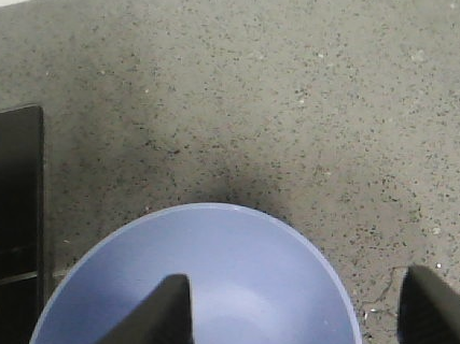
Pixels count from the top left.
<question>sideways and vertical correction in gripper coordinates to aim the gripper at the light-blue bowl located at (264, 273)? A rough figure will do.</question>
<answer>The sideways and vertical offset from the gripper's axis to the light-blue bowl located at (264, 273) is 0.02 m to the left and 0.10 m down.</answer>
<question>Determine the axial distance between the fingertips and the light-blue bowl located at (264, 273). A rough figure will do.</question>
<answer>The forward distance from the fingertips along the tool axis to the light-blue bowl located at (264, 273) is 0.17 m.</answer>
